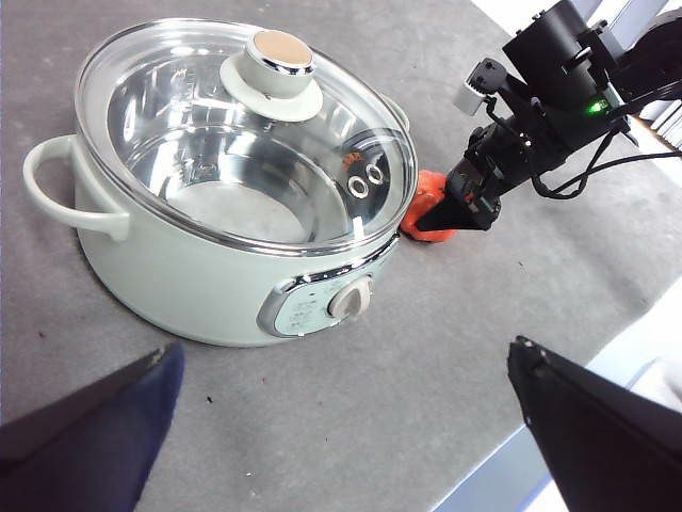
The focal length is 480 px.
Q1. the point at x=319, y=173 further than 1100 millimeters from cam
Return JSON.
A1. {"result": false}

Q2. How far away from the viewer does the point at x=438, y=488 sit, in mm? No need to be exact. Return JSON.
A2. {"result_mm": 376}

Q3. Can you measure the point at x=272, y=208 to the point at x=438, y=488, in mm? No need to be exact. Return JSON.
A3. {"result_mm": 289}

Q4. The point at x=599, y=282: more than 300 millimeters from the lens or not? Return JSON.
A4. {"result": true}

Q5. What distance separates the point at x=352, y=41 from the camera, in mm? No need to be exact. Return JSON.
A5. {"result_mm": 791}

